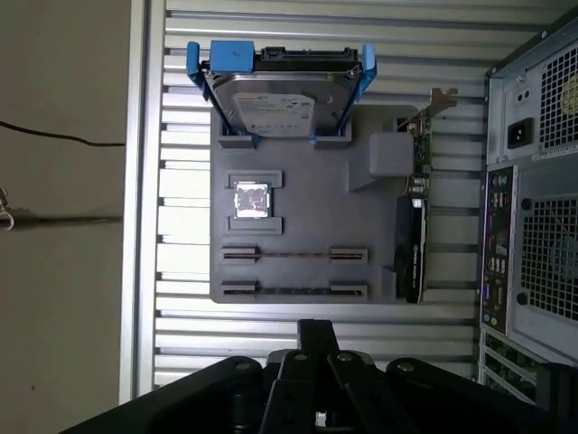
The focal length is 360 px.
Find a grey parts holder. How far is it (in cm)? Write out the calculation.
Position in the image: (331, 252)
Edges: (313, 144), (313, 302)
Size in pixels = 302 - 144 = 158 px
Actual size ≈ 16.3 cm
Distance = focal length * actual size / size in pixels = 360 * 16.3 / 158 = 37.1 cm
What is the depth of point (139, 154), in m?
0.373
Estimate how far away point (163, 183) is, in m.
0.375
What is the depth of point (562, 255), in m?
0.263
